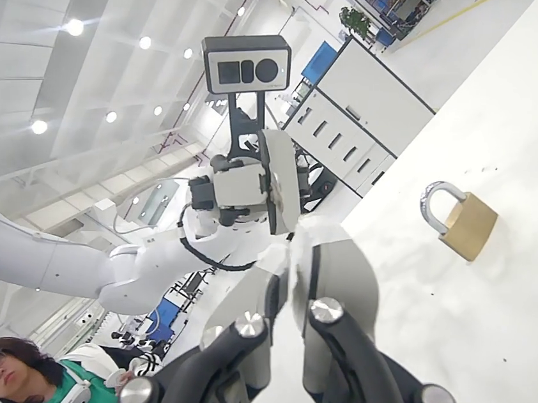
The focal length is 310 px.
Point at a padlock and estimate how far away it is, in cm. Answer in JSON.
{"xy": [461, 223], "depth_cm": 23.3}
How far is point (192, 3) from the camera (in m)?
4.732
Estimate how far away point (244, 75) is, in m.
0.234
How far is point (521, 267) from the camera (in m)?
0.190
